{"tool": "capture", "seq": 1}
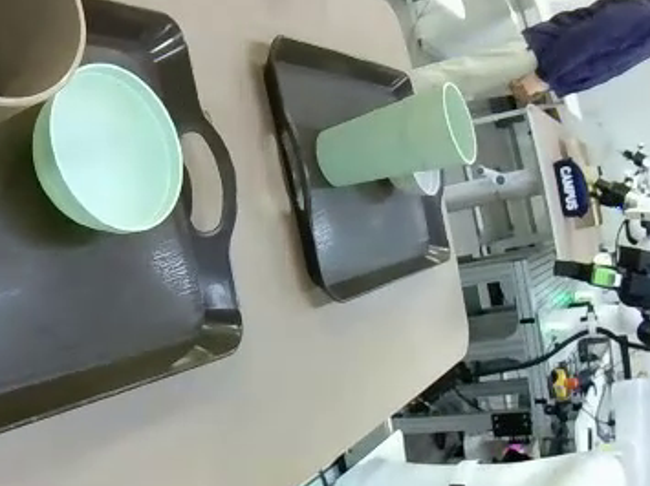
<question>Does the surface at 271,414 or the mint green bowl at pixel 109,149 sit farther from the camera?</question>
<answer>the surface at 271,414</answer>
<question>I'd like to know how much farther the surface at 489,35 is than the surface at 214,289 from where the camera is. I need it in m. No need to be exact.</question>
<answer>3.27 m</answer>
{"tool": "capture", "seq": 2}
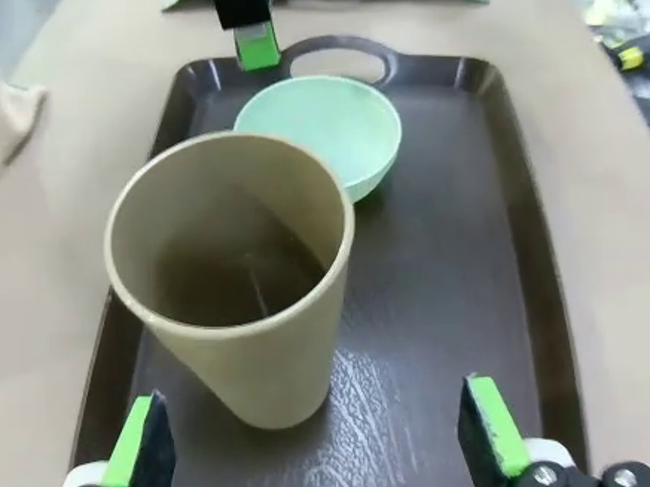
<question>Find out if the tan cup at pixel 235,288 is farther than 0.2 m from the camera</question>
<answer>yes</answer>
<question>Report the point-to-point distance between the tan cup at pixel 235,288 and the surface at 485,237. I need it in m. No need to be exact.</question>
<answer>0.19 m</answer>
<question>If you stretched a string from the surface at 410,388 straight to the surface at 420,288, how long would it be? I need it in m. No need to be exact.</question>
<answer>0.07 m</answer>
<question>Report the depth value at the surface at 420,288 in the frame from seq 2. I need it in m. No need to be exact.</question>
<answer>0.35 m</answer>
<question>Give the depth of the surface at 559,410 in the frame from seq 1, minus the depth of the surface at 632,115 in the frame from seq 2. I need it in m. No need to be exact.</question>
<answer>1.86 m</answer>
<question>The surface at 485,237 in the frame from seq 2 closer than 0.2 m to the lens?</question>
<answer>no</answer>
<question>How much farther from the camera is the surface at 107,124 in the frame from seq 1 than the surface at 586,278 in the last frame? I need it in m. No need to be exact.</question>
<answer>0.07 m</answer>
